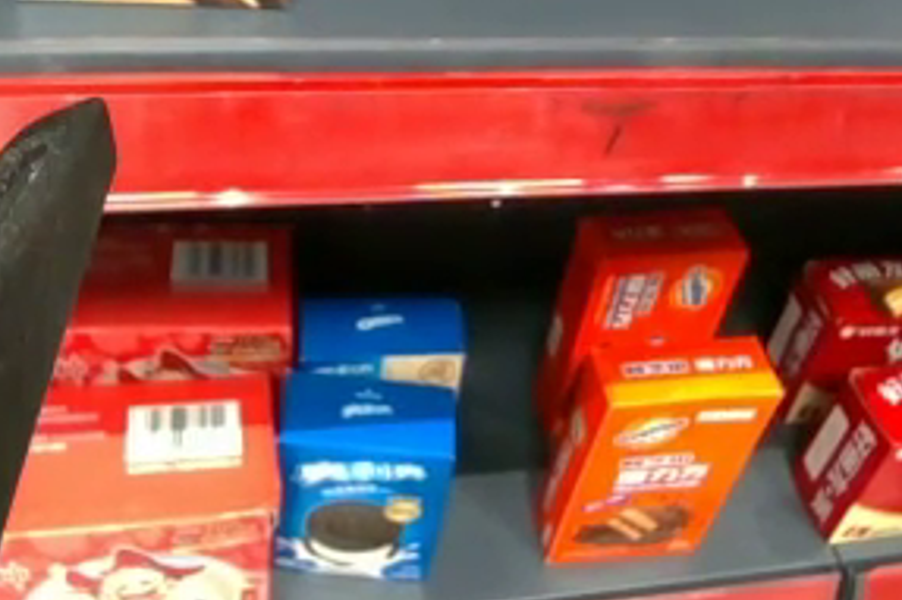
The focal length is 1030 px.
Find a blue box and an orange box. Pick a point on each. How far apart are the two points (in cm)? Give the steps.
Blue box: at (372, 428), depth ≈ 55.6 cm
Orange box: at (671, 409), depth ≈ 56.1 cm
Gap in the image plane ≈ 16.3 cm
Depth gap = 56.1 − 55.6 = 0.5 cm
Distance = √(gap in the image plane² + depth gap²) = √(16.3² + 0.5²) = 16.3 cm
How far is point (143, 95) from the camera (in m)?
0.289
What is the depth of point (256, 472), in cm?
50.9
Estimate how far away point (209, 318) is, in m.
0.566
